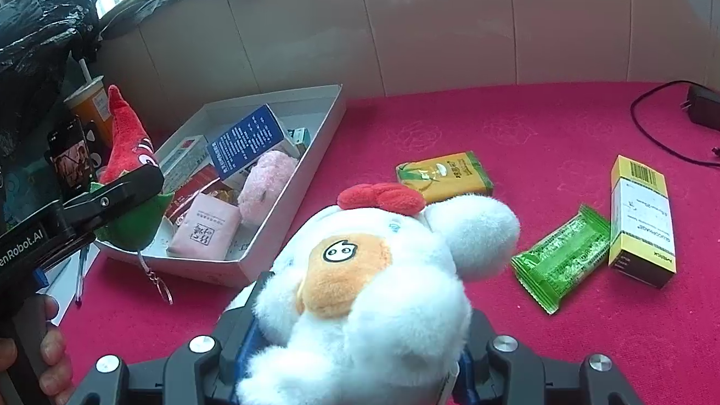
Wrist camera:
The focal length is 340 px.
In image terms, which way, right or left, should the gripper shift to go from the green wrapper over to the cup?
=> left
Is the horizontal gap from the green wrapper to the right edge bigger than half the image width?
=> no
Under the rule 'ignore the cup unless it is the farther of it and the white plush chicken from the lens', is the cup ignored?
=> no
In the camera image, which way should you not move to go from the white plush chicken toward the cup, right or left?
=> right
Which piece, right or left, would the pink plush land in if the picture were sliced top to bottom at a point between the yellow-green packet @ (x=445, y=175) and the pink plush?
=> left
